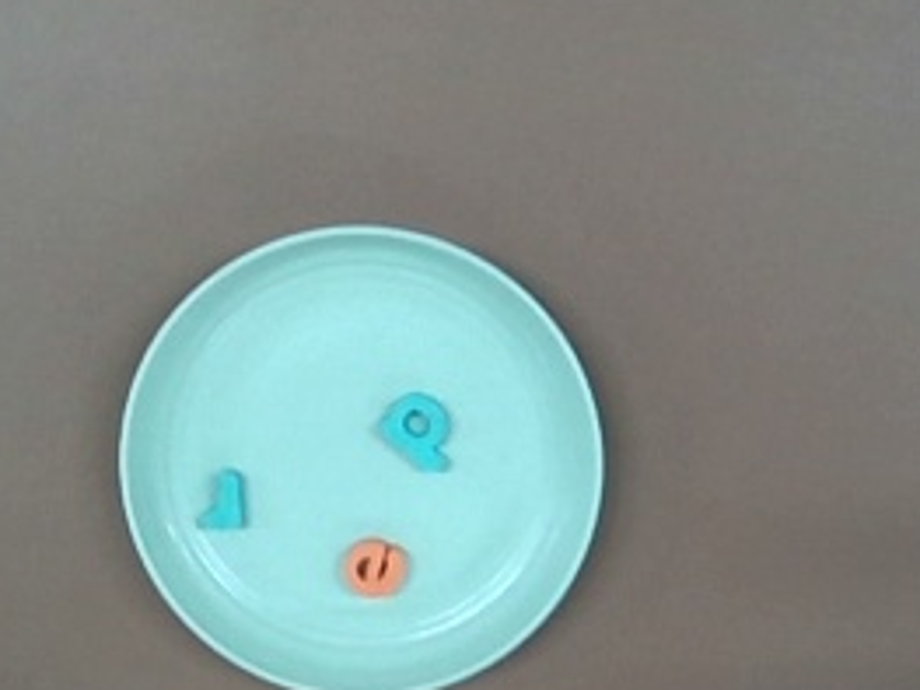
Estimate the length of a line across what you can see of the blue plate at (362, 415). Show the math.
Actual span ≈ 19.7 cm
Edge pixels: (120, 464), (599, 464)
Span in the image = 599 - 120 = 479 px
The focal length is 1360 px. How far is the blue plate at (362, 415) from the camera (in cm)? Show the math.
Depth = focal length · actual span / span in the image = 1360 · 19.7 / 479 = 55.9 cm
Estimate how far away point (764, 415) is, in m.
0.577
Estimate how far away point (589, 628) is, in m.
0.596
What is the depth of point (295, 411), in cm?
57.2
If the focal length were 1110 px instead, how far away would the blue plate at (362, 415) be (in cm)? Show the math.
Depth = focal length · actual span / span in the image = 1110 · 19.7 / 479 = 45.7 cm
